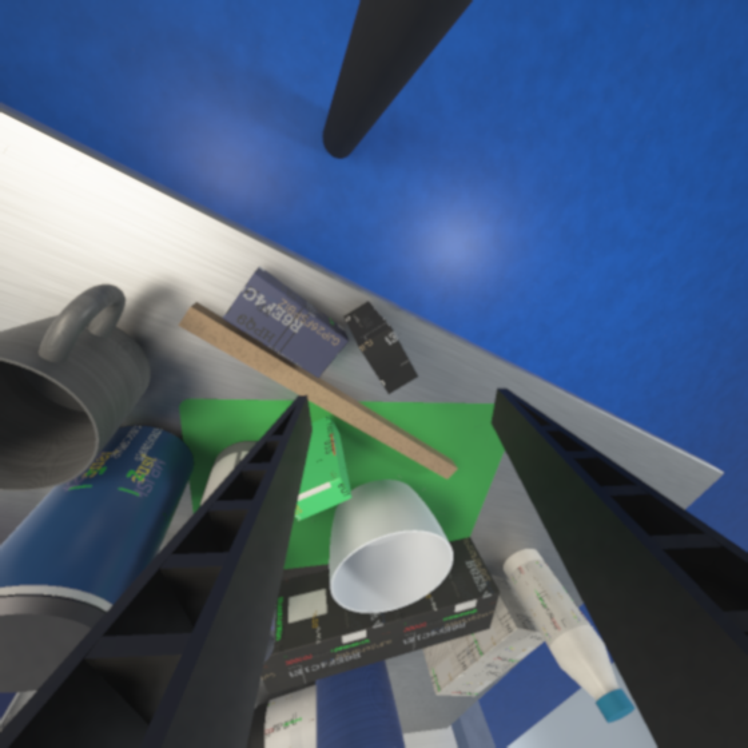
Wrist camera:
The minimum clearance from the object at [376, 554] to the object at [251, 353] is 0.028 m.
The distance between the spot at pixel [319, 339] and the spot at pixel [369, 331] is 0.038 m.
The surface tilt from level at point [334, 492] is 0°.
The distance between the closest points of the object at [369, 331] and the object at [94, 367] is 0.119 m.
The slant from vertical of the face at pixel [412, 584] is 3°.
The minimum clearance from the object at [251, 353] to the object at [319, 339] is 0.009 m.
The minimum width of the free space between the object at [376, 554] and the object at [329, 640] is 0.022 m.
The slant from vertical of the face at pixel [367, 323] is 0°.
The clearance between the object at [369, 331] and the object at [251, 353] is 0.036 m.
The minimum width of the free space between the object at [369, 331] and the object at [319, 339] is 0.004 m.
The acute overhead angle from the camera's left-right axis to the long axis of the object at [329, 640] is 1°.
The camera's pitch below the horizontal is 61°.
